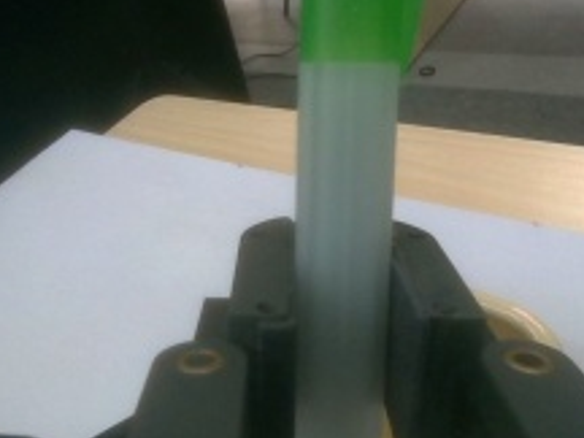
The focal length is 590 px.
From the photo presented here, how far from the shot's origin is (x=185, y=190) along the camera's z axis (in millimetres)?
403

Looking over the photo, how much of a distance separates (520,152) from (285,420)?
0.345 metres

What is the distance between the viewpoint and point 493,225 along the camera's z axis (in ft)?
1.019

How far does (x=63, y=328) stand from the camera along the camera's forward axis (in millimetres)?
329

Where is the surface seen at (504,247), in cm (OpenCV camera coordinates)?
(10.7, 1.4, 29.8)

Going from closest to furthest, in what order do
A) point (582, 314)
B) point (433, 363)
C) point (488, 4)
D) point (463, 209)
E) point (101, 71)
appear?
point (433, 363)
point (582, 314)
point (463, 209)
point (101, 71)
point (488, 4)

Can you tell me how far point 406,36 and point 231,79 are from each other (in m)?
1.281

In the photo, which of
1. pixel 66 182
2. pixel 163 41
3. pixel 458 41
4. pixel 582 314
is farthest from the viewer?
pixel 458 41

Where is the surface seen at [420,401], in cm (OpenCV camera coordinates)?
(1.7, 2.4, 7.6)

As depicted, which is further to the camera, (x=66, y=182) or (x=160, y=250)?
(x=66, y=182)

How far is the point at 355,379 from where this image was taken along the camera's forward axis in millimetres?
86

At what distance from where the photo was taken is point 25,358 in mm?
318

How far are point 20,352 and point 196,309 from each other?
0.103 meters

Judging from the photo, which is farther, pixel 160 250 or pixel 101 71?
pixel 101 71

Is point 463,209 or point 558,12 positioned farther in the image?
point 558,12

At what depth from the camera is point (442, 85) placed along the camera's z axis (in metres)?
1.764

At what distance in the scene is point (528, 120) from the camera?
153.6cm

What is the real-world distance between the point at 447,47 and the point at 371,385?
1983 millimetres

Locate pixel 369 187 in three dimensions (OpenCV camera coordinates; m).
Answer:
(0.011, -0.004, 0.083)

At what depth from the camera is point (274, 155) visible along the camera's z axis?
0.443m

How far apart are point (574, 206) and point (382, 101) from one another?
0.291m

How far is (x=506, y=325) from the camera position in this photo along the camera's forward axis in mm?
118

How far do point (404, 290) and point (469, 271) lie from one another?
22.3 centimetres
